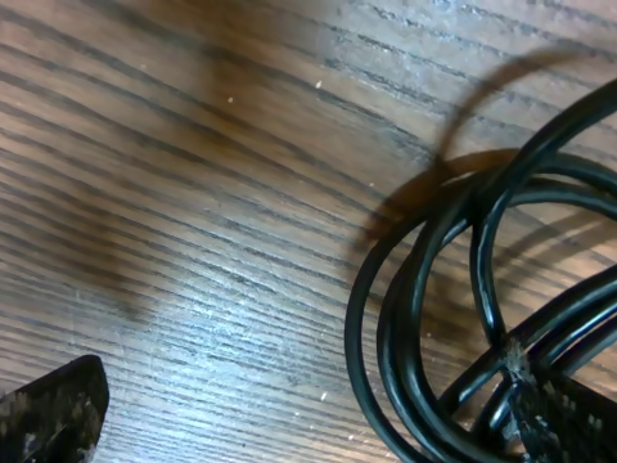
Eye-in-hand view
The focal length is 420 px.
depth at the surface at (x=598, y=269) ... 11.3 cm
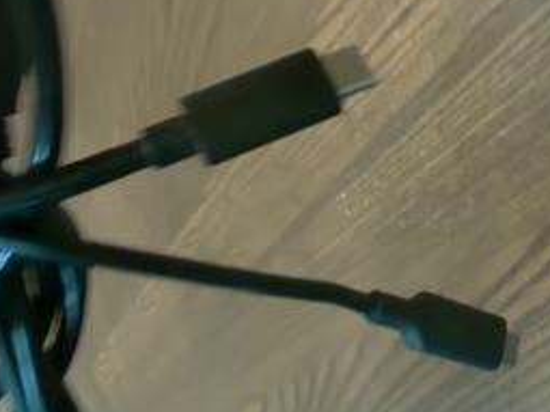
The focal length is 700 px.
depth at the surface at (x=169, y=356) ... 74.6 cm
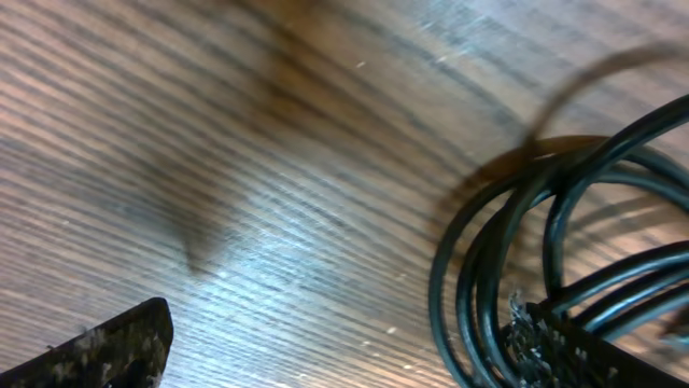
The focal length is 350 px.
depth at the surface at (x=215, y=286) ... 11.0 cm
